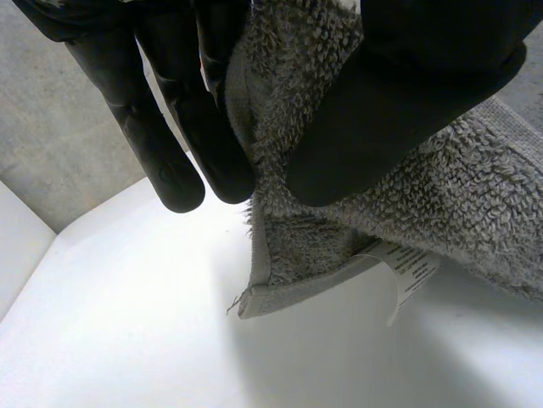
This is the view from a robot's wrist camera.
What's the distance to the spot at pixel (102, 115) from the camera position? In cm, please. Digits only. 59.1
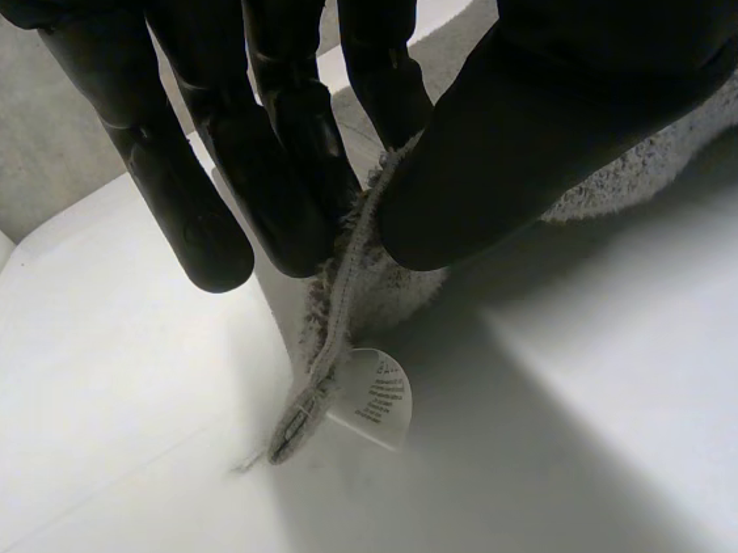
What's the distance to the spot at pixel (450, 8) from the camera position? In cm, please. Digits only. 57.1
